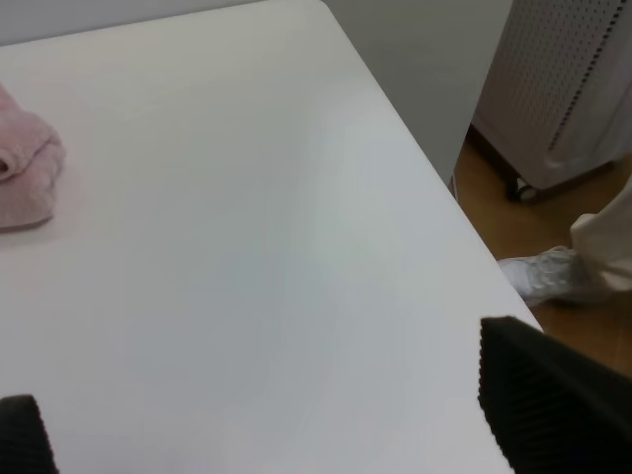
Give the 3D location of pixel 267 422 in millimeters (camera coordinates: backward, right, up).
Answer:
(-299, -24, -91)

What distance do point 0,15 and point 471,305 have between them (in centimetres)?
42.7

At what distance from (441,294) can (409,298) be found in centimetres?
1.9

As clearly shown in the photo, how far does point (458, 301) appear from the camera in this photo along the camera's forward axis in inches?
13.64

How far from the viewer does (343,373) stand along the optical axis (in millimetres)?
317

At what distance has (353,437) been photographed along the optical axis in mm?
295

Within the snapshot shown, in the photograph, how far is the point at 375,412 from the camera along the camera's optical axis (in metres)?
0.304

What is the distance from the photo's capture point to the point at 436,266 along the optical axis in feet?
1.184

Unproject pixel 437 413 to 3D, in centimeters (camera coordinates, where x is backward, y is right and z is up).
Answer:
(-30.4, 6.0, -8.8)

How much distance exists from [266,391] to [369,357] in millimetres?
57

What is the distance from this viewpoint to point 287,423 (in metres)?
0.299

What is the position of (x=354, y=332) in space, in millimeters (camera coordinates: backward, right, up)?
(-333, 21, -52)

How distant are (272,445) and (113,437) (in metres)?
0.076

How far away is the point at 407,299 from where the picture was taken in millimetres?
347

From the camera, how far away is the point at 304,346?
326mm

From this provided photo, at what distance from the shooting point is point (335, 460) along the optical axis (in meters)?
0.290

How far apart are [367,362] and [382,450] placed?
0.046 m

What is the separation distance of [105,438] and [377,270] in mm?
170
